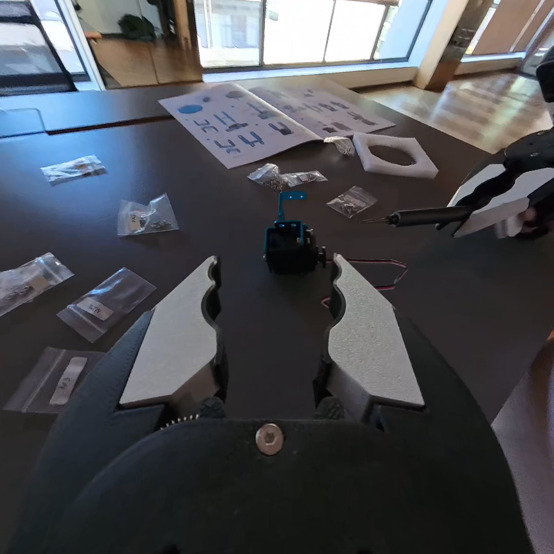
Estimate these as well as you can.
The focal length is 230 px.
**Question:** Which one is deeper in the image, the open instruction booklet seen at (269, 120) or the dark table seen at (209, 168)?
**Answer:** The open instruction booklet

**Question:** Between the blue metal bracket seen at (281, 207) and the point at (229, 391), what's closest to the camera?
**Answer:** The point at (229, 391)

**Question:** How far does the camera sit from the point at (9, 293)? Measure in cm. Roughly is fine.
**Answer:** 19 cm

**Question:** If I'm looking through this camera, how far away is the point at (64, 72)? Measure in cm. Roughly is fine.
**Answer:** 156 cm

